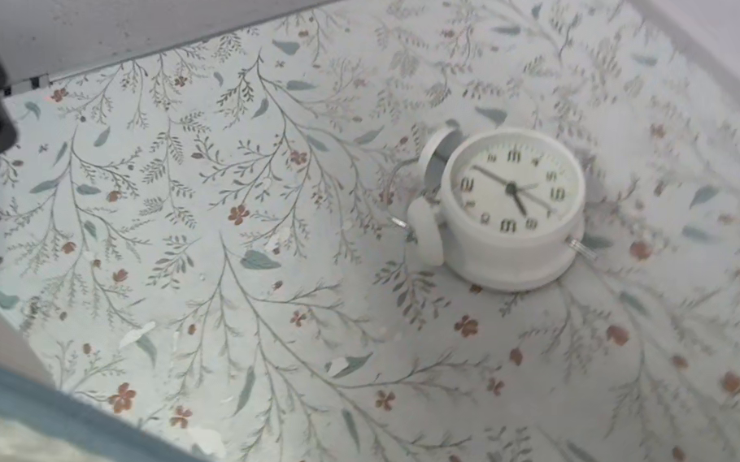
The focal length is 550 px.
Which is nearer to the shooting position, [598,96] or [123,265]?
[123,265]

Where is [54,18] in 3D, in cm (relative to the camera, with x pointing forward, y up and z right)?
(60.8, 21.9, -35.2)

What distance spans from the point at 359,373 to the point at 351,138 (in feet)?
0.713

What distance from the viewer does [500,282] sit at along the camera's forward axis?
0.405 meters

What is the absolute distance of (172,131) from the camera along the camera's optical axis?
523mm

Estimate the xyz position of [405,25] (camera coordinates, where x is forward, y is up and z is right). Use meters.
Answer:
(0.605, 0.205, 0.037)

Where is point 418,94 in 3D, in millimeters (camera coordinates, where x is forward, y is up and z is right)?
(543, 122, 46)

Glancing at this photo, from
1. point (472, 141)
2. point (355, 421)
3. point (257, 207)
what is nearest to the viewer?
point (355, 421)

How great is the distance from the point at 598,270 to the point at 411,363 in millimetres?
163

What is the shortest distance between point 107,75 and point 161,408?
35.9 centimetres

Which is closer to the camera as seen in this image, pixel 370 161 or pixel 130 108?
pixel 370 161

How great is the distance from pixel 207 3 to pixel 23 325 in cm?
41.9

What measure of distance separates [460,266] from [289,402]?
0.515 ft

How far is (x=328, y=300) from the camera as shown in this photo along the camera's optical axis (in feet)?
1.360

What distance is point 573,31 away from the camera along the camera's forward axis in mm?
590

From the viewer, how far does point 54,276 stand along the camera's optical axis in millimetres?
432

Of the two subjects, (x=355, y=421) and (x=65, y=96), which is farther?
(x=65, y=96)

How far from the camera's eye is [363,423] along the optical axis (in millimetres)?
361

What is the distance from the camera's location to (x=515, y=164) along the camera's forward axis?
42.8cm

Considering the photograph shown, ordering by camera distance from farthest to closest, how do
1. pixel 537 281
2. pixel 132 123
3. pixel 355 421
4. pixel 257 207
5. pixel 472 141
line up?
pixel 132 123 > pixel 257 207 > pixel 472 141 > pixel 537 281 > pixel 355 421

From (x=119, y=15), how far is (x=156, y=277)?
35.6cm

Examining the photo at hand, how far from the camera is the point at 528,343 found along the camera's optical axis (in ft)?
1.285

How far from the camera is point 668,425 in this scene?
0.356 m
